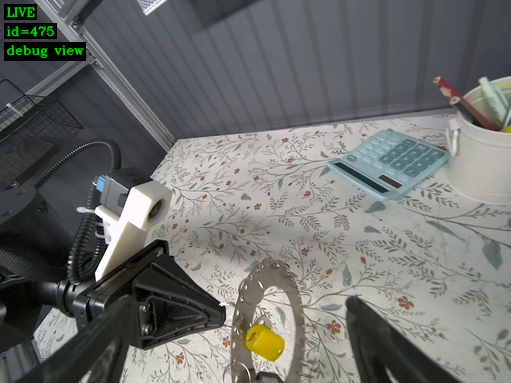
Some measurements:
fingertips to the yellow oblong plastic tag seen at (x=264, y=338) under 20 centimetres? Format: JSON {"value": true}
